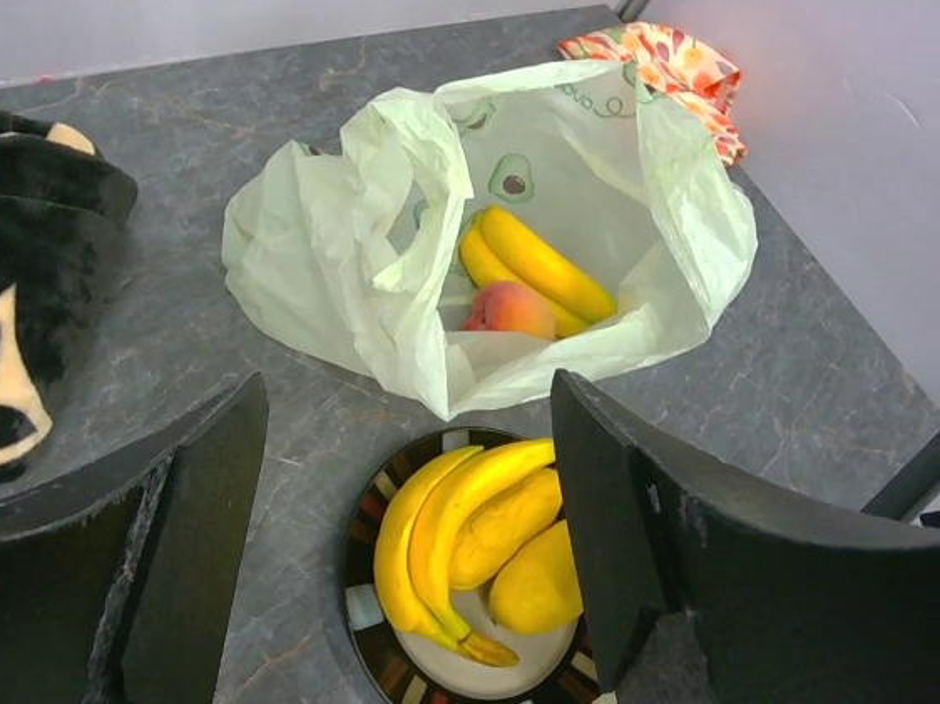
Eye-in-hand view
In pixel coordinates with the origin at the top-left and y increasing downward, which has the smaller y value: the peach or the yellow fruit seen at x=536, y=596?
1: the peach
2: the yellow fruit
1
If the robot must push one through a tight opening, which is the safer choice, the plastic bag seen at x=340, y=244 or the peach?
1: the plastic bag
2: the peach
2
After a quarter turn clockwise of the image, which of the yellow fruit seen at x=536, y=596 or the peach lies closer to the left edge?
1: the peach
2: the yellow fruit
2
